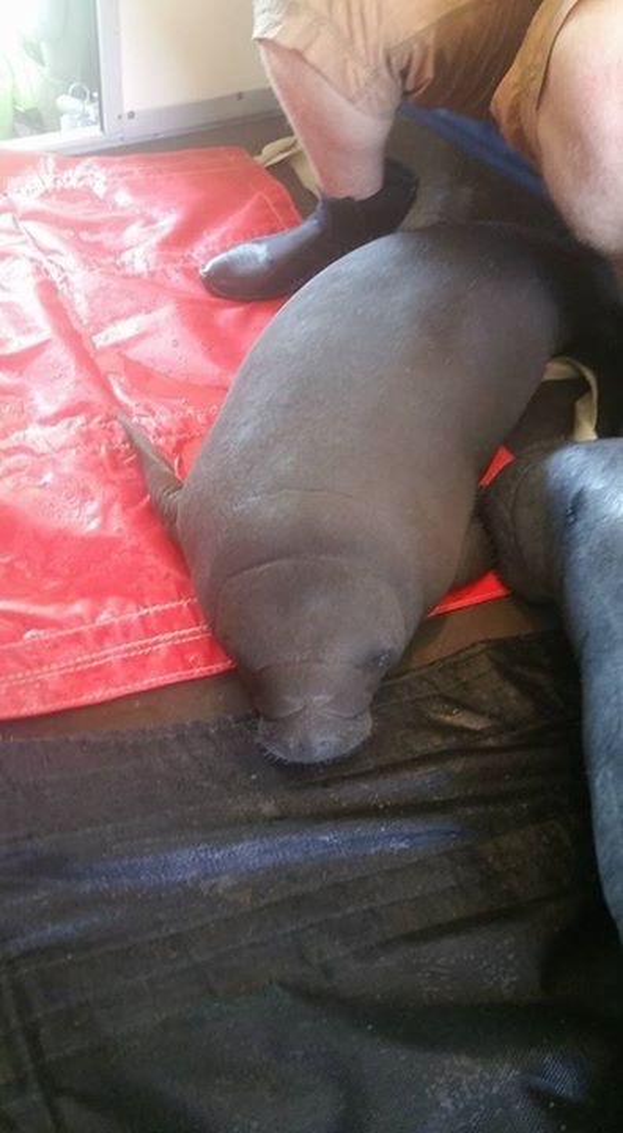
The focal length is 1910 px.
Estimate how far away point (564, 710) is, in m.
1.827
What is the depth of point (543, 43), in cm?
183.6
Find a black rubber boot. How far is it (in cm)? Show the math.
Pixel: (310, 243)
Opposite edges: (213, 293), (416, 188)
Span in pixels = sqrt((416 - 213)^2 + (293 - 188)^2) = 229 px
Physical span ≈ 27.0 cm
Distance = focal length * physical span / span in pixels = 1910 * 27.0 / 229 = 225.2 cm
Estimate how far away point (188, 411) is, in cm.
211.1
